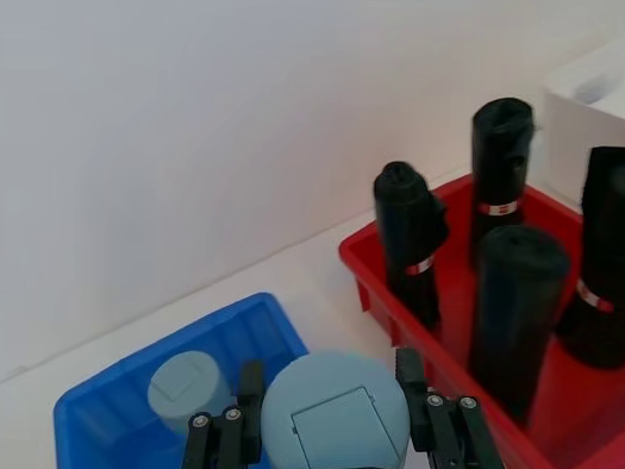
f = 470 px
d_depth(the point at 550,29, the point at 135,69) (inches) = 6.4
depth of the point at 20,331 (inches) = 16.8
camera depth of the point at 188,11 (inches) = 13.5
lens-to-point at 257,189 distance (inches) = 18.0
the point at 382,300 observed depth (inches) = 14.0
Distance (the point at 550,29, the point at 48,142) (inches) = 20.3
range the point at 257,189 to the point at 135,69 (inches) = 6.2
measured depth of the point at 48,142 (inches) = 13.7
